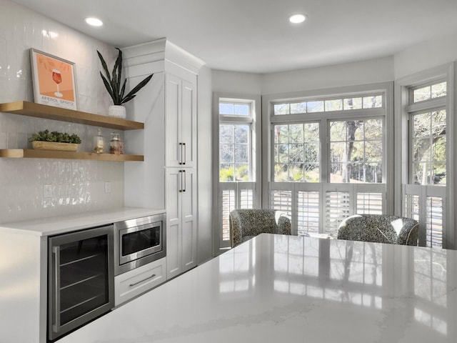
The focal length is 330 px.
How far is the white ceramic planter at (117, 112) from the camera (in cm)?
331.2
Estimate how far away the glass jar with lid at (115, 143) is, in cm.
327.3
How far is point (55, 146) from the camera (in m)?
2.588
